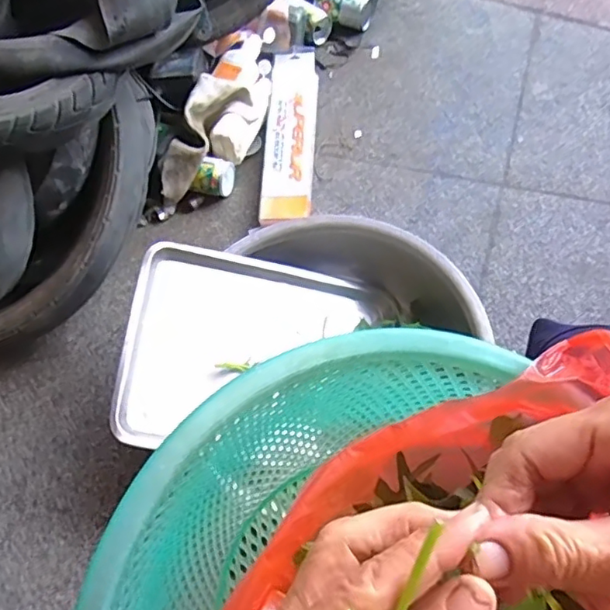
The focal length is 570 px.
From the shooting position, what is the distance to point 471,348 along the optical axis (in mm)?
338

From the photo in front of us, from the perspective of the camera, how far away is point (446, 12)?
116.1cm

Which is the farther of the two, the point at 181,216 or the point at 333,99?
the point at 333,99

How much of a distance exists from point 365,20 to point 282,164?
1.290ft

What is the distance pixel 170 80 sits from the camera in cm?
97.0

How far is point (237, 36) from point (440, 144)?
16.88 inches

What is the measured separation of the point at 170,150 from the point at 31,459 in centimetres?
52.2

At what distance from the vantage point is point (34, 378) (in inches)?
34.80

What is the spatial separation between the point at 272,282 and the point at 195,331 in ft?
0.454

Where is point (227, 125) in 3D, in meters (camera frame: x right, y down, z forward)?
(-0.133, -0.309, 0.984)

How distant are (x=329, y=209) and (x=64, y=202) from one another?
423 millimetres

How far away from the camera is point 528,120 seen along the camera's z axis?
104.2 centimetres

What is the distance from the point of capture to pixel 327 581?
19.9cm

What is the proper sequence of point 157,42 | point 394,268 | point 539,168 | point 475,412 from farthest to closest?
point 539,168, point 394,268, point 157,42, point 475,412

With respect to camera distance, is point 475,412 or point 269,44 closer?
point 475,412

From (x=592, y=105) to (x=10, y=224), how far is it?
99.5 centimetres

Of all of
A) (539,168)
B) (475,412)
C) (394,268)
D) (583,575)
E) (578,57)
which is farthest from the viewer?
(578,57)

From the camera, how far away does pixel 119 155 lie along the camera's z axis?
80.3 cm

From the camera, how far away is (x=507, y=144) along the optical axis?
102.2cm

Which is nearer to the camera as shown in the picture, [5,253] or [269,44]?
[5,253]

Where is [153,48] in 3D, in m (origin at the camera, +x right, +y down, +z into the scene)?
(-0.189, -0.320, 0.713)

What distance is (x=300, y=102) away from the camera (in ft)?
3.518

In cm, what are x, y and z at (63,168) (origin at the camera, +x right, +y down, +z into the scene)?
(-32.8, -18.5, 77.5)
